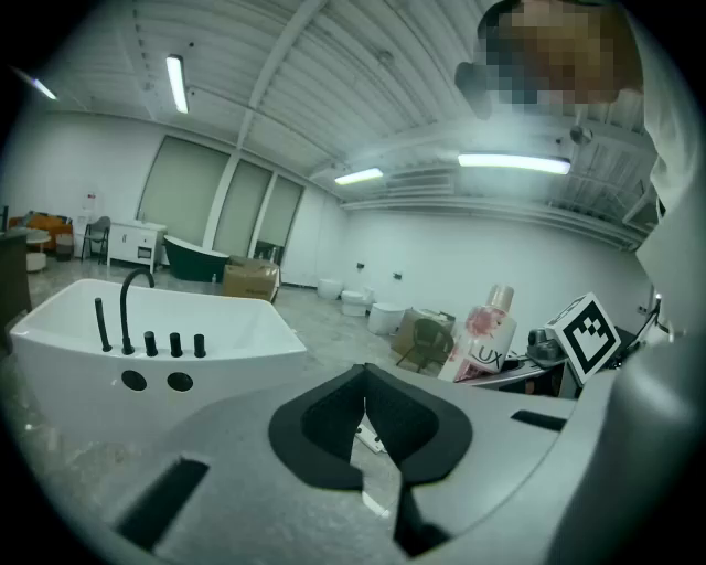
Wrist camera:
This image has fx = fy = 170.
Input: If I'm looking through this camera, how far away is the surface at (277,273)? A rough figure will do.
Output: 270 centimeters
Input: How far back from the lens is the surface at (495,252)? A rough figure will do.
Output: 242 centimeters
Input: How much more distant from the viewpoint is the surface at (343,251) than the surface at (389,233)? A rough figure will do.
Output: 111 centimeters
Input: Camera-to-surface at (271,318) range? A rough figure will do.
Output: 116 centimeters
